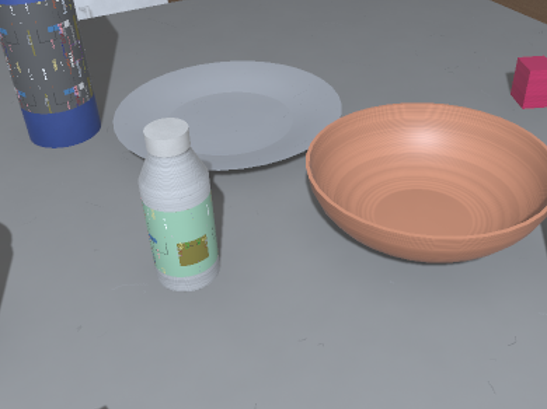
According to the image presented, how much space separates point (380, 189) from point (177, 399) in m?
0.265

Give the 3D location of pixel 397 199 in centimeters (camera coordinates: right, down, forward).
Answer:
(10.8, -0.4, 55.8)

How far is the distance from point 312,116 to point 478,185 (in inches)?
7.57

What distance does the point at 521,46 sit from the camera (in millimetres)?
816

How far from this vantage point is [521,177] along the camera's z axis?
53.3 cm

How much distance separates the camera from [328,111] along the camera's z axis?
66.6 centimetres

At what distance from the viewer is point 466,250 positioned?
1.432 ft

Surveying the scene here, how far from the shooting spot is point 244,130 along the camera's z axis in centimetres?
66.5

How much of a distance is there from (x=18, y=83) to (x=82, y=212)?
0.158 metres

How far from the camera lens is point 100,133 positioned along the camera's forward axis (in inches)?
26.78

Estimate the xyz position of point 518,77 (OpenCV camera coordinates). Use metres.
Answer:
(0.262, -0.136, 0.691)

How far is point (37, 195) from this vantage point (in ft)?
1.942

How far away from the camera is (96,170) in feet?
2.043
